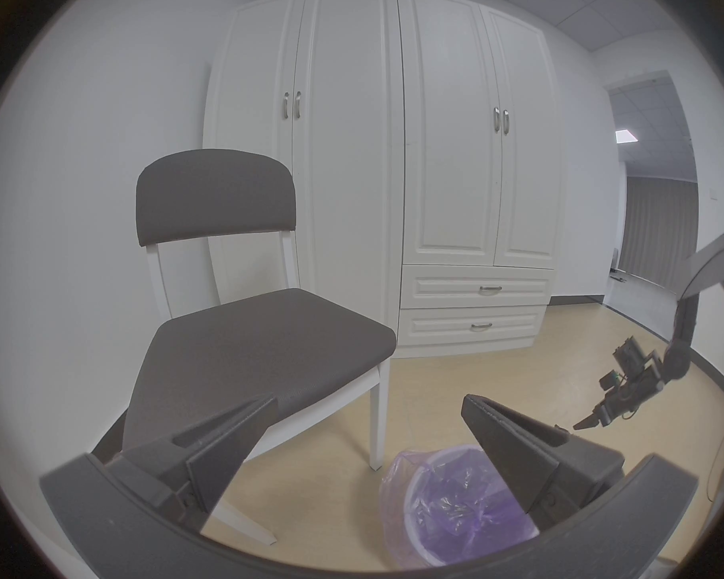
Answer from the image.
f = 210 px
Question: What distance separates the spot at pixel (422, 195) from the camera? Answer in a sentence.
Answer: The camera is separated from the spot at pixel (422, 195) by 69.5 cm.

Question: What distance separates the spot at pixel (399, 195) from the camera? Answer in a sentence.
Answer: The camera is separated from the spot at pixel (399, 195) by 69.5 cm.

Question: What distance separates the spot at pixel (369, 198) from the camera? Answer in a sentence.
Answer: The camera is separated from the spot at pixel (369, 198) by 70.1 cm.

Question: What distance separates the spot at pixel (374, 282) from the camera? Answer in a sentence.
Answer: The camera is separated from the spot at pixel (374, 282) by 80.1 cm.

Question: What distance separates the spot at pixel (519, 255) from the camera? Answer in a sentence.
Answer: The camera is separated from the spot at pixel (519, 255) by 75.8 cm.

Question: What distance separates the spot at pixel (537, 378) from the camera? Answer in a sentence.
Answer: The camera is separated from the spot at pixel (537, 378) by 69.2 cm.

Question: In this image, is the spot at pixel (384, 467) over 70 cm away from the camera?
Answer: No.

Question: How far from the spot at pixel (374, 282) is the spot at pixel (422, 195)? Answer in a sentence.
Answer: The distance separating the spot at pixel (422, 195) and the spot at pixel (374, 282) is roughly 37.0 cm.

